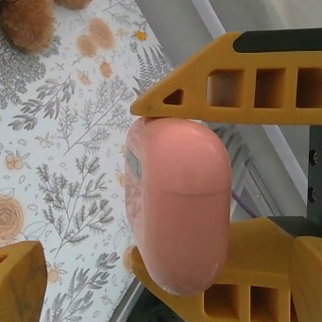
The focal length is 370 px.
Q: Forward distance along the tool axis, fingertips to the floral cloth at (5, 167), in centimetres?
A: Around 21.5 centimetres.
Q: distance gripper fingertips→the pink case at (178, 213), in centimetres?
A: Around 1.8 centimetres.
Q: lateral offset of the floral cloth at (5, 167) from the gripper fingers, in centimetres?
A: 14.6 centimetres left.
